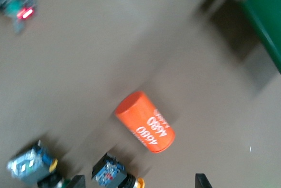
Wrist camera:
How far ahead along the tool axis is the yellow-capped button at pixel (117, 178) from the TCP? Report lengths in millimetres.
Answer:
100
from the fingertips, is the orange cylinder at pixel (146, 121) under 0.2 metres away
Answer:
Yes.
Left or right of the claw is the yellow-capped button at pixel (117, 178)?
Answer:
left
